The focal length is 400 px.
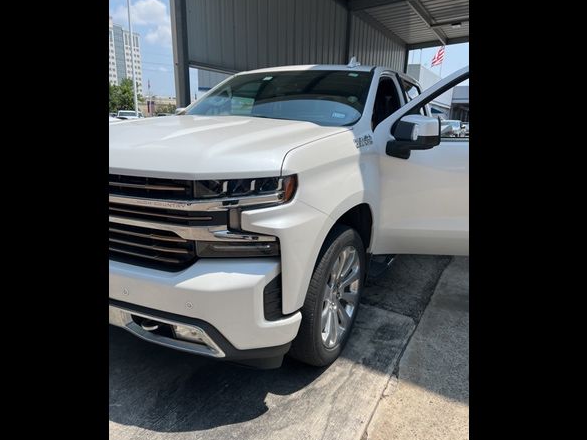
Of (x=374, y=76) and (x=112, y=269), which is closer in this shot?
(x=112, y=269)

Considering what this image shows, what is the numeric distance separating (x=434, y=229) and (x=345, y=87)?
1.29 m

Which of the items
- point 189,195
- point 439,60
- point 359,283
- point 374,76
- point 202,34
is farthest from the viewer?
point 439,60

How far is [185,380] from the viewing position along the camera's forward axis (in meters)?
2.33

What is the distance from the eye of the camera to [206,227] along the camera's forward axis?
1746mm

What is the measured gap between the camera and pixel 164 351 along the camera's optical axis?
102 inches

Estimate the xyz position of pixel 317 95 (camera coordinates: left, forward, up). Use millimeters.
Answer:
(-186, 3094, 967)

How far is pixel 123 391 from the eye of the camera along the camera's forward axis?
7.34ft

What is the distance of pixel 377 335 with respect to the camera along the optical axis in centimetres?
287

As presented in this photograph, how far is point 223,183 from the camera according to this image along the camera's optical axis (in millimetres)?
1740

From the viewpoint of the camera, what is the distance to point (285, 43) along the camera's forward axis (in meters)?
10.3

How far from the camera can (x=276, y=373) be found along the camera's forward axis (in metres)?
2.42

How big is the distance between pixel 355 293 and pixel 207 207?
1333 mm

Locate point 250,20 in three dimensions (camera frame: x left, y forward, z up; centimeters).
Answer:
(99, 916, 461)

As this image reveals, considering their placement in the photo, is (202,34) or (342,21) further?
(342,21)

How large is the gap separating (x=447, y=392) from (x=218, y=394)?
131 cm

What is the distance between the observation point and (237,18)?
29.0 feet

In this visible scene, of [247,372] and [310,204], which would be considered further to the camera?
[247,372]

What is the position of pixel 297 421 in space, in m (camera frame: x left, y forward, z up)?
(-0.02, 2.05, -1.02)

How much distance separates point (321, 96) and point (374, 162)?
2.46ft

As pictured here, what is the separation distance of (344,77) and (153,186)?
6.90ft

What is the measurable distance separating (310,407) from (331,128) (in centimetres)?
160

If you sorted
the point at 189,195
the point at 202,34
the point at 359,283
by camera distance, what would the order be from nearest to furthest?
the point at 189,195
the point at 359,283
the point at 202,34
